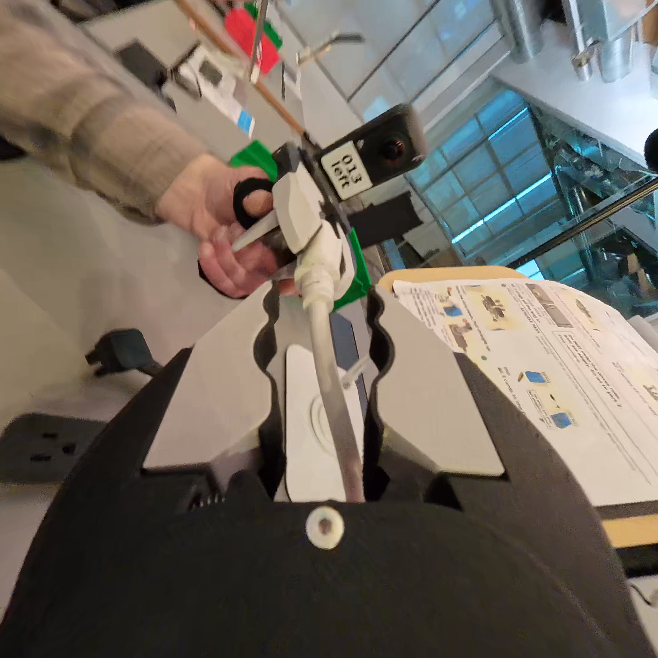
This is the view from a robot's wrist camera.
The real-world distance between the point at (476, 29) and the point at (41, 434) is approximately 6.03 m.
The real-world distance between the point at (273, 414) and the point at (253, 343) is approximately 0.03 m.
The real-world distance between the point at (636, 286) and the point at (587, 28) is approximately 2.91 m.
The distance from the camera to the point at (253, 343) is 0.09 m.
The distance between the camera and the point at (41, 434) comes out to 0.20 m.
